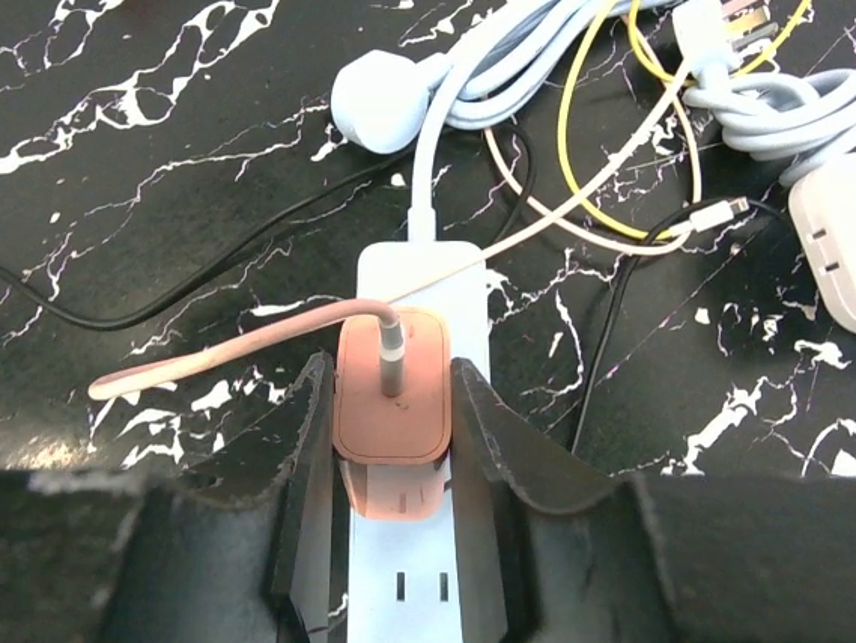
Give me the range from the camera to the white power strip at x=402, y=583. (Unit: meters) Digits only.

0.173

